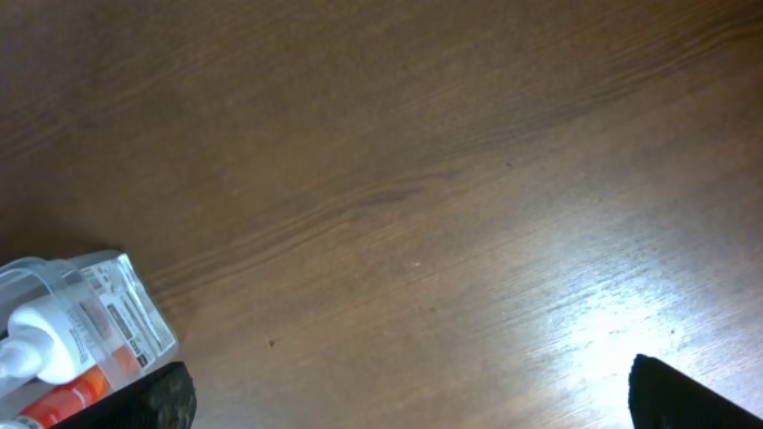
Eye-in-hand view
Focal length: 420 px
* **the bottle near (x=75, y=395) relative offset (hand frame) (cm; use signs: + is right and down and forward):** -23, 16, 15
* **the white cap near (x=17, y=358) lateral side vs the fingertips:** left
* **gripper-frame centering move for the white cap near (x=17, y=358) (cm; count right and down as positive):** -25, 12
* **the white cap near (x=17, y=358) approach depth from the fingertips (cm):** 14
